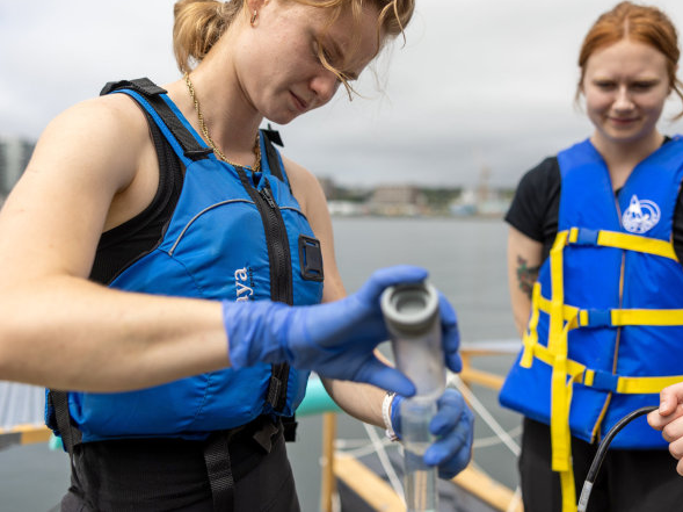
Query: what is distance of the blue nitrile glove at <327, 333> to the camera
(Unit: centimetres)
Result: 57.8 centimetres
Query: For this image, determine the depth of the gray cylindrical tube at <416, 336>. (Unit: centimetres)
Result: 55.3 centimetres
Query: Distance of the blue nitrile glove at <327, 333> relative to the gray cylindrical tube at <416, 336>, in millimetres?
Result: 74 millimetres
